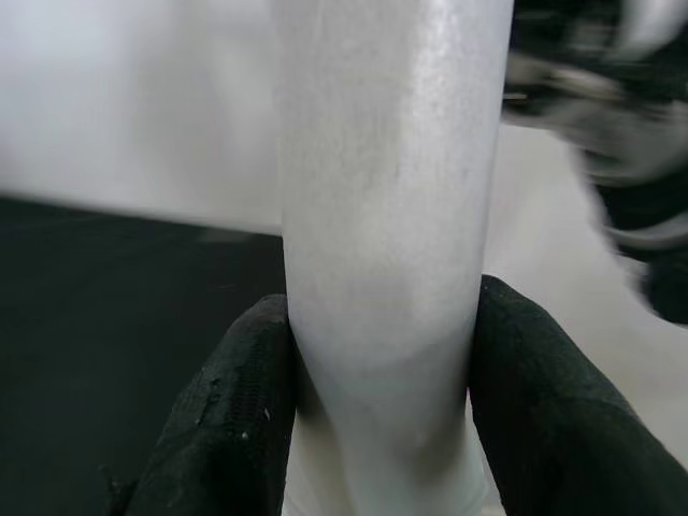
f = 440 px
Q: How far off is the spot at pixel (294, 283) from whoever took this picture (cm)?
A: Its depth is about 7.5 cm.
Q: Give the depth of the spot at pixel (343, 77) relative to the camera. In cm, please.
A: It's about 6.0 cm away.
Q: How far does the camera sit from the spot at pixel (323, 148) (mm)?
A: I'd estimate 64 mm.
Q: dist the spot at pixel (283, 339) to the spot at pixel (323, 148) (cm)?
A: About 3.5 cm.
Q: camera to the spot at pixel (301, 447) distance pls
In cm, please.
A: Estimated at 8.8 cm.
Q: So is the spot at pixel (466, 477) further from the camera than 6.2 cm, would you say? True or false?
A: True
